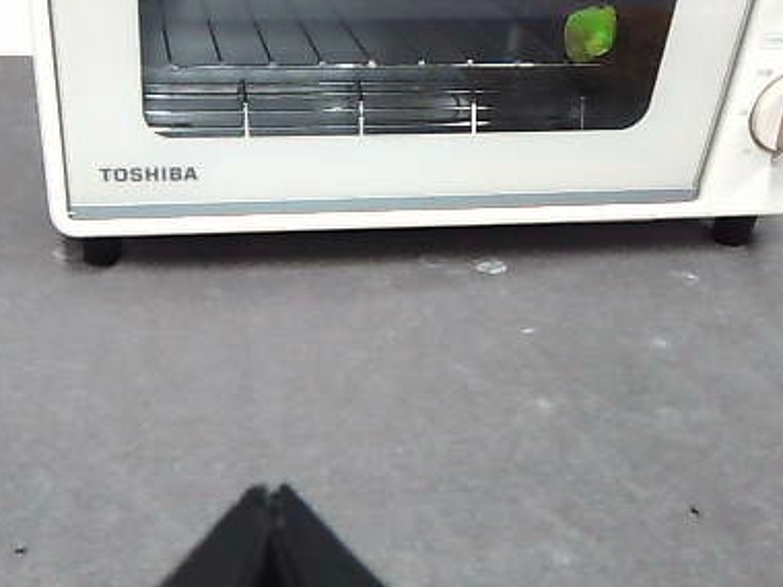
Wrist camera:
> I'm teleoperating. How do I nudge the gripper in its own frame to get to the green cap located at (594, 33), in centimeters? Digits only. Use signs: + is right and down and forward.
(+13.7, -4.9, +31.4)
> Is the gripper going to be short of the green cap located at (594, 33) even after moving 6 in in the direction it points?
Yes
